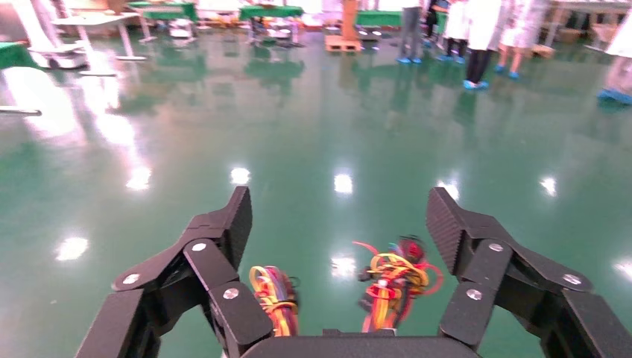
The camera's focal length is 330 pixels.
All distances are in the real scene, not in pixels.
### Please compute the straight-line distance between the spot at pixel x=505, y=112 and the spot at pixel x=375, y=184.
1.60 m.

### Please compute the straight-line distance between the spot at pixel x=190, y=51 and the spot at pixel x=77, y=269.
3.49 m.

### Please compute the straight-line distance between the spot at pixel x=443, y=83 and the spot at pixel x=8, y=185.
3.64 m.

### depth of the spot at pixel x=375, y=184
2.05 m.

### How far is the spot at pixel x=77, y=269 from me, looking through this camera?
1.53 m.

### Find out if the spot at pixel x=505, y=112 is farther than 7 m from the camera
No.

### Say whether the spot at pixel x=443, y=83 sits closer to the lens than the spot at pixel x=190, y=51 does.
Yes.

